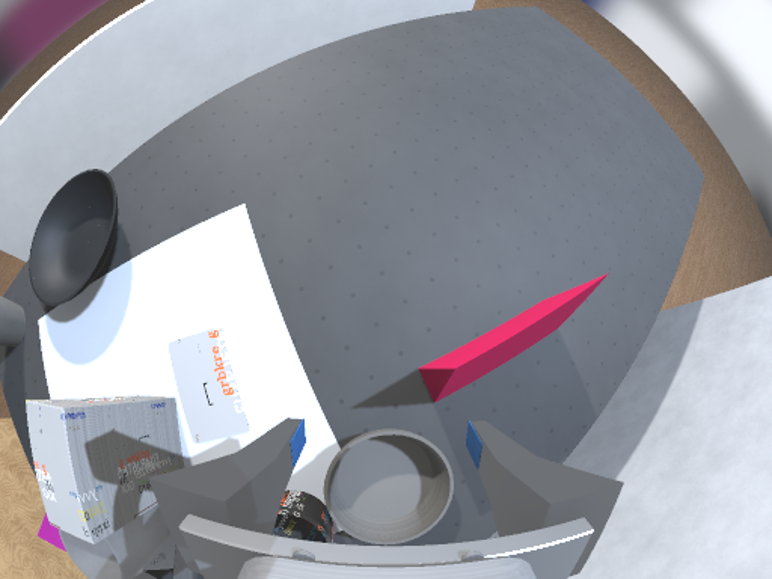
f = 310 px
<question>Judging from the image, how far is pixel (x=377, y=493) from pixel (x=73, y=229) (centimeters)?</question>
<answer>40.8</answer>
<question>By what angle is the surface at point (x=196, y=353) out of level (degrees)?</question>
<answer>0</answer>
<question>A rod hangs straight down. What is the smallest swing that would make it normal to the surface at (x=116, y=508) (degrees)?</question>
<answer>90</answer>
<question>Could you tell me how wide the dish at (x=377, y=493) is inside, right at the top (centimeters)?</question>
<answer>8.5</answer>
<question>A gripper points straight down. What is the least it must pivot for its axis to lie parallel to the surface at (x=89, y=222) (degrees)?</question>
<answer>89</answer>
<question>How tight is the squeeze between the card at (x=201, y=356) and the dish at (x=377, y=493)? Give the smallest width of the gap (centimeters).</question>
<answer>6.9</answer>
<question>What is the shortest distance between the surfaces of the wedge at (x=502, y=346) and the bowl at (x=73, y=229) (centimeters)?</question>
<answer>28.4</answer>
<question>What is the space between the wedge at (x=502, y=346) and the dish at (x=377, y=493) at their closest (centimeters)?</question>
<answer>3.0</answer>
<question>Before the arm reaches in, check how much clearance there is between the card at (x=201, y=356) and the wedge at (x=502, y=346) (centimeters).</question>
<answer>14.0</answer>
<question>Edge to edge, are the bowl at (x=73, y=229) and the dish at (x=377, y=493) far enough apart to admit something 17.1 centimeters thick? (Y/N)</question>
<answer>Y</answer>
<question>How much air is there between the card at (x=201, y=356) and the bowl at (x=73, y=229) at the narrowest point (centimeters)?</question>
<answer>9.7</answer>
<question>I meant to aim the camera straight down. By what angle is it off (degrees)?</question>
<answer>16</answer>
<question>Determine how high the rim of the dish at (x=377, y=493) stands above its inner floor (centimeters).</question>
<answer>2.7</answer>
